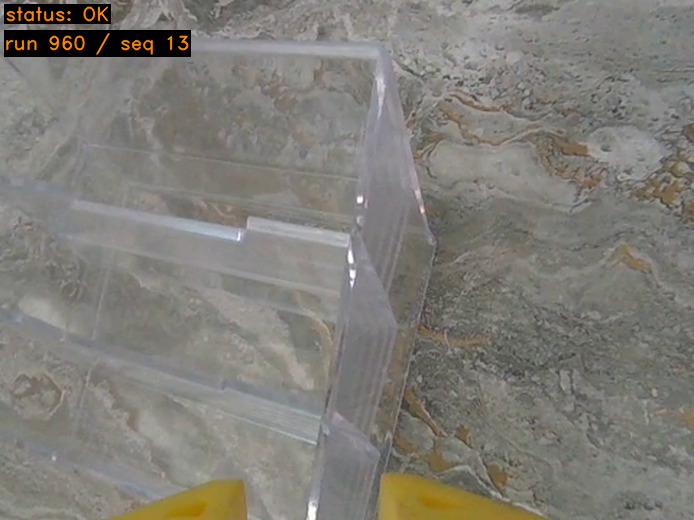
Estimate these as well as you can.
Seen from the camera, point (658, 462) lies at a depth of 13 centimetres.
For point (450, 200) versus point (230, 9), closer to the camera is point (450, 200).
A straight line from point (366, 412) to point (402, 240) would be 5 centimetres long.
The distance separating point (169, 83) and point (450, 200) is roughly 10 centimetres.
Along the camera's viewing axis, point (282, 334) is 17 centimetres out.
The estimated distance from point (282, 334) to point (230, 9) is 11 centimetres.
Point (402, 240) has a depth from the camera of 16 centimetres.
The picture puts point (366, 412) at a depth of 16 centimetres.
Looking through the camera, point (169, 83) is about 19 centimetres away.
